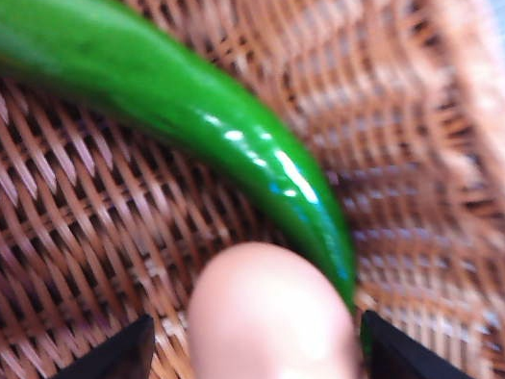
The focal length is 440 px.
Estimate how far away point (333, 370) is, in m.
0.106
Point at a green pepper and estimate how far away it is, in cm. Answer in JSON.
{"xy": [73, 41], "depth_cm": 9.1}
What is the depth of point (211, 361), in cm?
11.0
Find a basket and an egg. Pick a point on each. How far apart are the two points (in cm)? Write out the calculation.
Basket: at (84, 226), depth ≈ 12.7 cm
Egg: at (272, 343), depth ≈ 10.5 cm
Offset in the image plane ≈ 6.1 cm
Depth offset = 12.7 - 10.5 = 2.2 cm
Total distance = √(offset in the image plane² + depth offset²) = √(6.1² + 2.2²) = 6.5 cm
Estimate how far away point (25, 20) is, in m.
0.088
